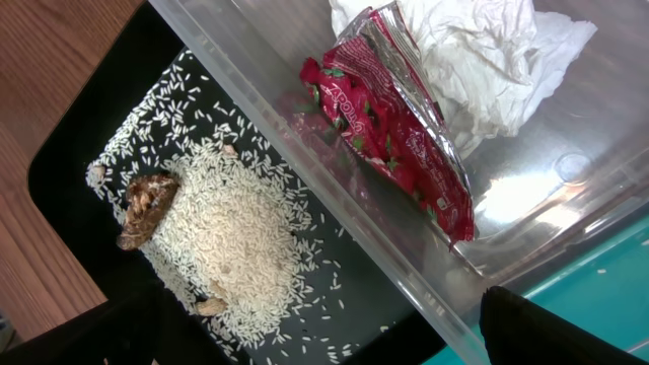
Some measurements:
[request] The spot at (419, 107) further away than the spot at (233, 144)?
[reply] No.
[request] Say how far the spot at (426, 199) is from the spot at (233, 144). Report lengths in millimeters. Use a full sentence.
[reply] The Euclidean distance from the spot at (426, 199) to the spot at (233, 144) measures 146 mm.
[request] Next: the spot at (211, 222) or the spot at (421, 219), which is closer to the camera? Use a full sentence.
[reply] Between the spot at (211, 222) and the spot at (421, 219), the lens is nearest to the spot at (421, 219).
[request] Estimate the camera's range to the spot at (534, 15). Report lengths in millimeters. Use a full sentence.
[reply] Along the camera's viewing axis, the spot at (534, 15) is 152 mm out.
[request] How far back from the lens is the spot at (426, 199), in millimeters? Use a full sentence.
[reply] The spot at (426, 199) sits 153 mm from the camera.
